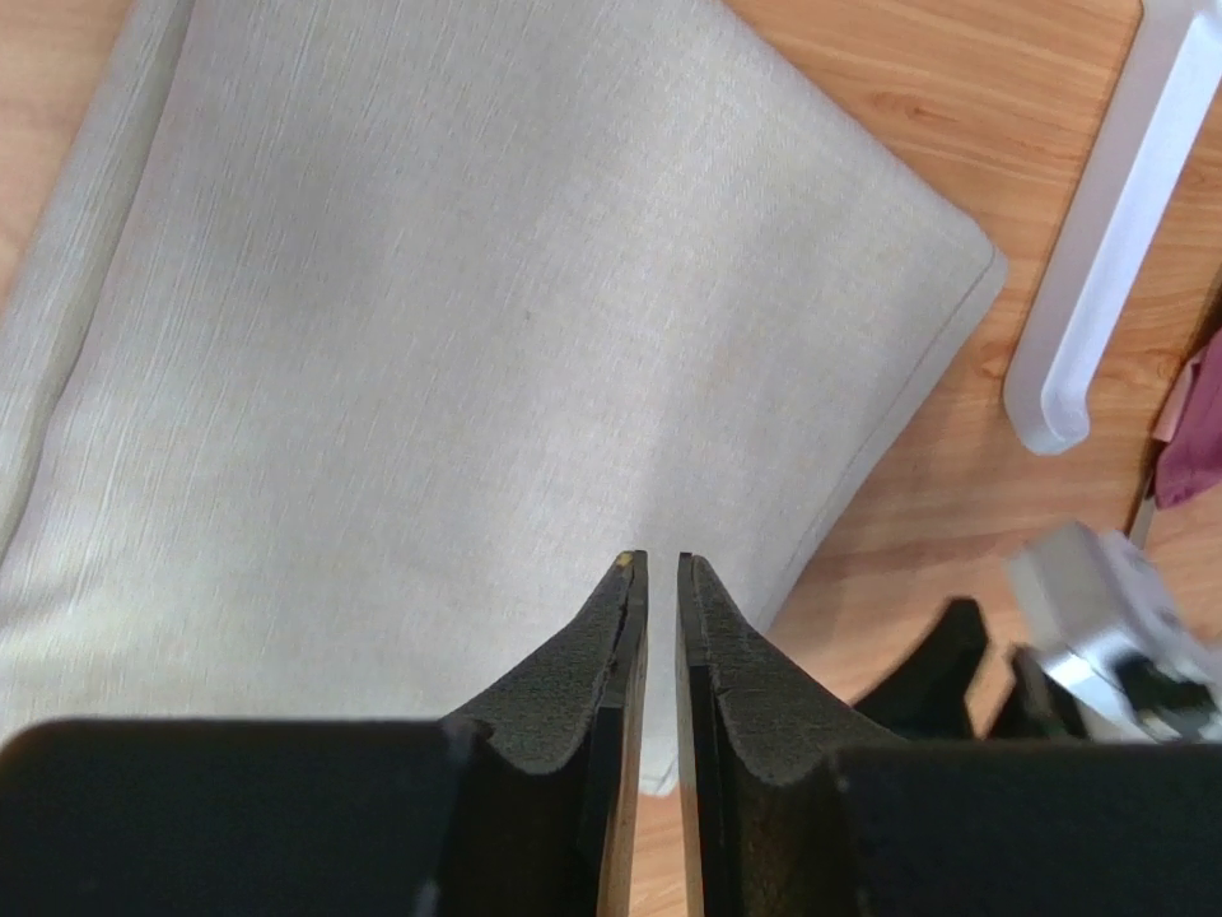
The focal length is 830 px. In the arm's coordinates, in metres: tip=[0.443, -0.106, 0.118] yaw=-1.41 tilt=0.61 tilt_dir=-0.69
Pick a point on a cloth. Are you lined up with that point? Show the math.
Cloth: at (413, 345)
Going straight down, the gripper lands at: (487, 375)
Gap right in the image ≈ -0.019 m
Gap up in the image ≈ 0.012 m
Image right, in the arm's axes = (cos(yaw), sin(yaw)) = (cos(-1.41), sin(-1.41)) = (0.160, -0.987)
Image up, in the arm's axes = (-sin(yaw), cos(yaw)) = (0.987, 0.160)
Move = gap right · image right + gap up · image up = -0.019 · (0.160, -0.987) + 0.012 · (0.987, 0.160) = (0.009, 0.021) m
Target = tip + move = (0.443, -0.106) + (0.009, 0.021) = (0.452, -0.085) m
Distance to move = √(0.009² + 0.021²) = 0.023 m
Lined up (within 0.02 m)? 0.023 ≥ 0.02, so no
